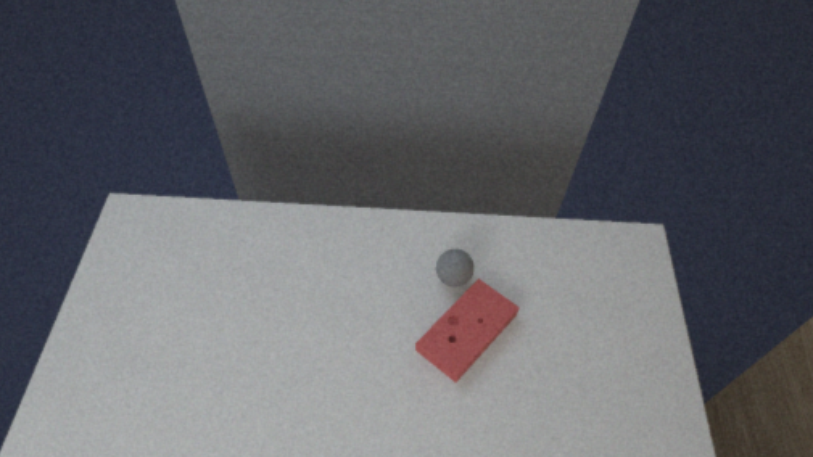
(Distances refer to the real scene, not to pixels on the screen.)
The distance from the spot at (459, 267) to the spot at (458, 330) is 6.4 cm.
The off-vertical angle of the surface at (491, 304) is 90 degrees.
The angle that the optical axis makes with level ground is 52 degrees.
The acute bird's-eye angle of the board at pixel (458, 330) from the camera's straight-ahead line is 39 degrees.
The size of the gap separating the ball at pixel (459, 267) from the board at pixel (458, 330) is 0.5 cm.
